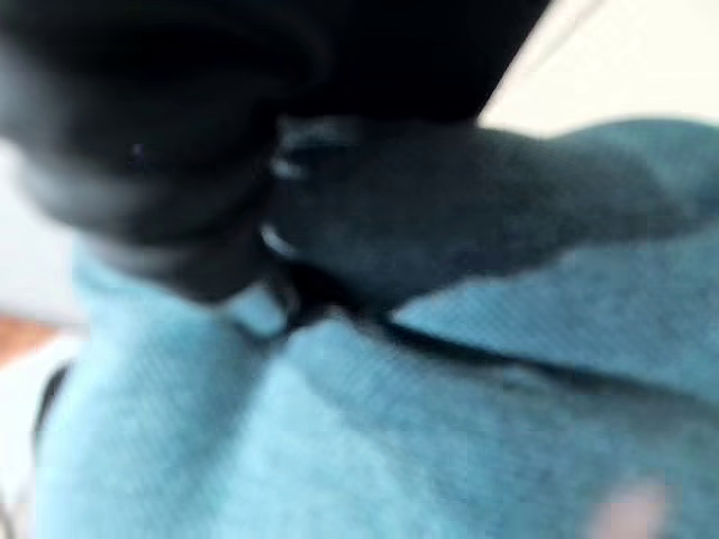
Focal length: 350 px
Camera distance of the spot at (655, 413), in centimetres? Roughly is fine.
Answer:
7 centimetres
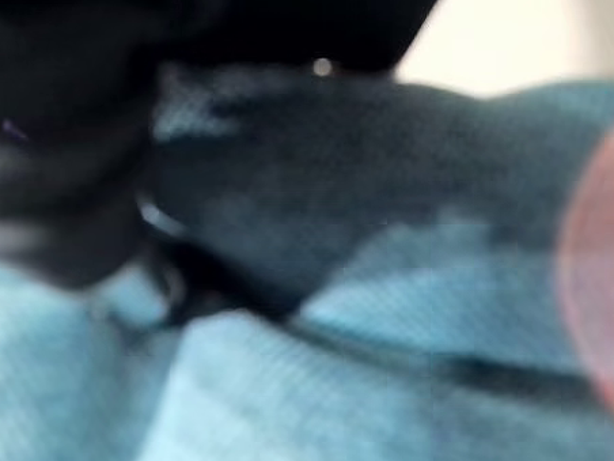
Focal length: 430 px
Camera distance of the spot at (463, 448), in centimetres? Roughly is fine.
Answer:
8 centimetres
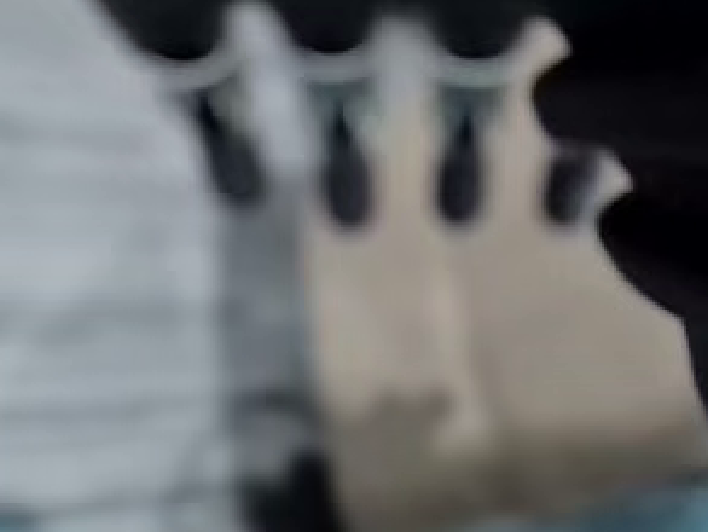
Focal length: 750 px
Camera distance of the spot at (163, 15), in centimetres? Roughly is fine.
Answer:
10 centimetres
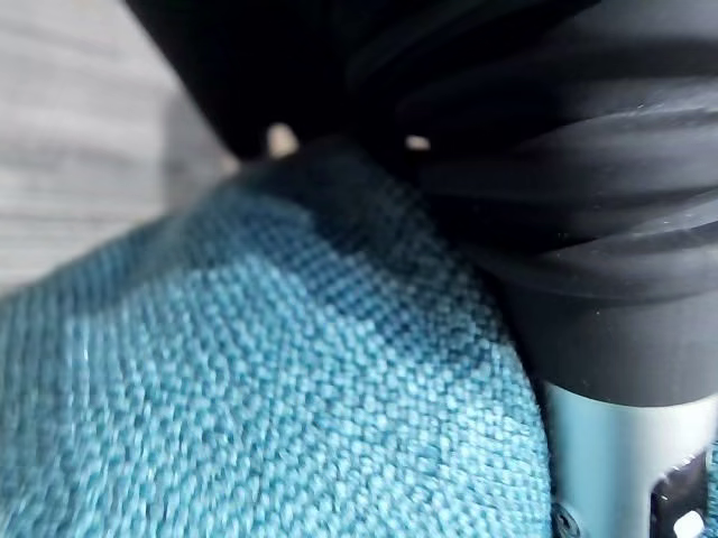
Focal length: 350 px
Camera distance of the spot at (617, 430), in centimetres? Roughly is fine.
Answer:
8 centimetres
